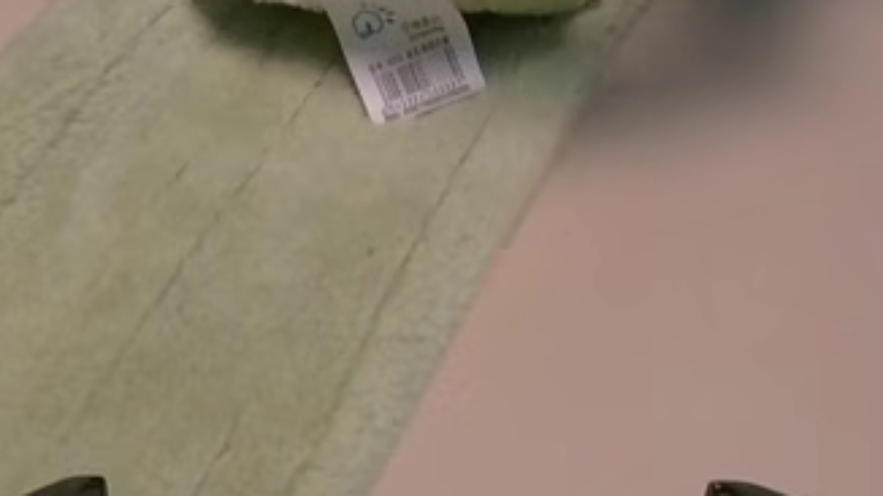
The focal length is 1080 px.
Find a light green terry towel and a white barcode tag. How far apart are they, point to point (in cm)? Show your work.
Light green terry towel: at (153, 269), depth ≈ 18.6 cm
White barcode tag: at (404, 44), depth ≈ 21.4 cm
Offset in the image plane ≈ 6.7 cm
Depth offset = 21.4 − 18.6 = 2.8 cm
Distance = √(offset in the image plane² + depth offset²) = √(6.7² + 2.8²) = 7.3 cm
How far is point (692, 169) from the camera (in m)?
0.209
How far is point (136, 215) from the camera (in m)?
0.193
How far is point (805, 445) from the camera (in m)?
0.172
